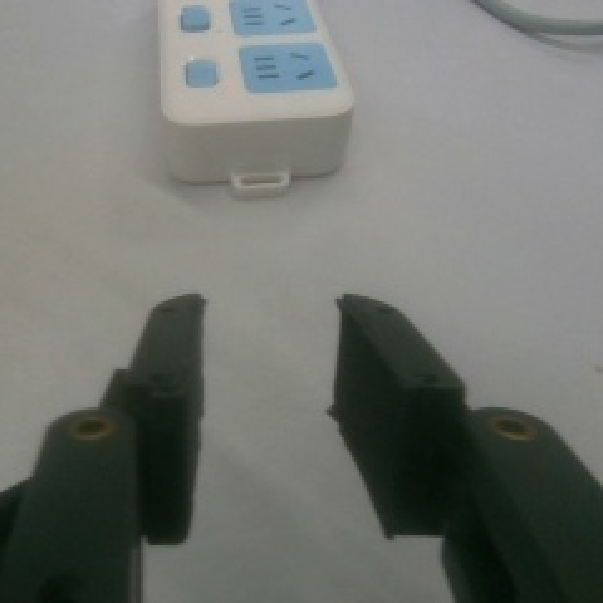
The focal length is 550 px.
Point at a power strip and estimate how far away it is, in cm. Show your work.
Location: (255, 81)
Edge pixels: (162, 99), (353, 99)
Apparent size = 353 - 162 = 191 px
Actual size: about 6.9 cm
Distance from the camera = focal length * actual size / apparent size = 550 * 6.9 / 191 = 19.9 cm
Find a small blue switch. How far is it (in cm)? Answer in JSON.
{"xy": [199, 69], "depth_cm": 21.0}
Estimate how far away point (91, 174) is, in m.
0.22
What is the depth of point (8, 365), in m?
0.17
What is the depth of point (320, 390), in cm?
16.0
